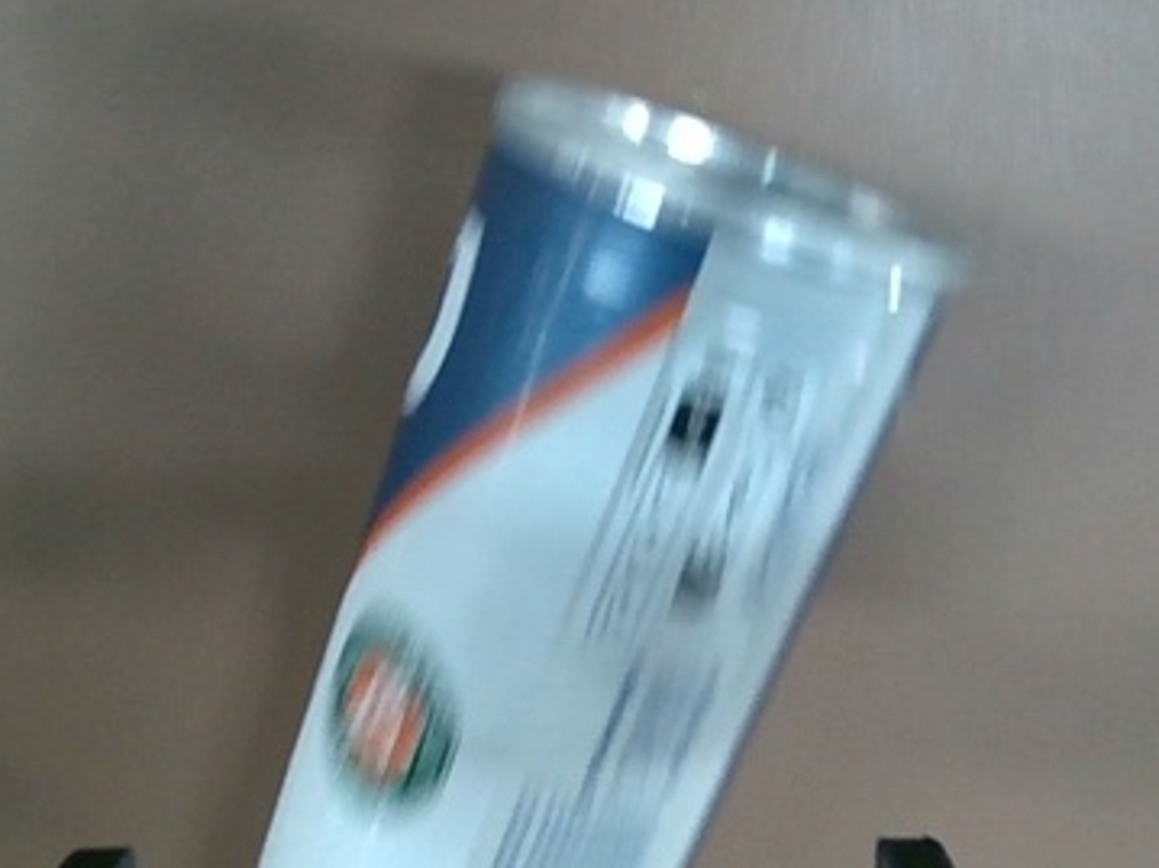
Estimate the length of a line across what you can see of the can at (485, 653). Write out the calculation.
True size ≈ 6.5 cm
Edges: (340, 607), (743, 735)
Size in pixels = √((743 − 340)² + (735 − 607)²) = 423 px
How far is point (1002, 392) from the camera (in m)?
0.236
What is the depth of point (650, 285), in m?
0.159
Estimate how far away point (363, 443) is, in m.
0.246
